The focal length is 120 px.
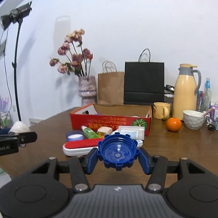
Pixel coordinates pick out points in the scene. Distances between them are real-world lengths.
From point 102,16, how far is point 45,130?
0.947m

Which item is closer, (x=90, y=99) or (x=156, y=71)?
(x=156, y=71)

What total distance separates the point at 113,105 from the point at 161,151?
16.10 inches

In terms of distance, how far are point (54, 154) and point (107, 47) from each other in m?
0.829

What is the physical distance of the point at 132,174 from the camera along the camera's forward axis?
0.249 m

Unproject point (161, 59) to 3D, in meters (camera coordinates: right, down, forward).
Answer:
(0.362, -0.356, 0.777)

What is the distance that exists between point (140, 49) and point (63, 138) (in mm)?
759

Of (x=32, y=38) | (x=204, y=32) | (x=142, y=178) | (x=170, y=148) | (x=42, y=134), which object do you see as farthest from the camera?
(x=32, y=38)

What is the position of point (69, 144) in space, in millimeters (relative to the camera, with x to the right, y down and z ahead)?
(-115, 100, 334)

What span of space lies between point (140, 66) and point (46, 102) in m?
0.982

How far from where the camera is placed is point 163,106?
60.5 centimetres

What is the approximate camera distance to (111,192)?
0.161ft

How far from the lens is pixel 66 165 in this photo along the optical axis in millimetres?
88

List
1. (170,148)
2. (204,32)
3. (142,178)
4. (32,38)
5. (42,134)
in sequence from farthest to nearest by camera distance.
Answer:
1. (32,38)
2. (204,32)
3. (42,134)
4. (170,148)
5. (142,178)

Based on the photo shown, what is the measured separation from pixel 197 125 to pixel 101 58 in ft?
2.586

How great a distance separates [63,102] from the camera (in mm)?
1112

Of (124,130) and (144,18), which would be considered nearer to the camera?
(124,130)

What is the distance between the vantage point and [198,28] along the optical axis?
0.614m

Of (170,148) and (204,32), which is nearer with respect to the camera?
(170,148)

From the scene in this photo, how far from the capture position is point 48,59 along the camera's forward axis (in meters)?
1.075

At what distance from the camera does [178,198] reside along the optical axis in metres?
0.039

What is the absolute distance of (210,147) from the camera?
0.305 metres

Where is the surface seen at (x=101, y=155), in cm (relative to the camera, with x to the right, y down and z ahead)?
(-0.8, 4.8, 12.4)
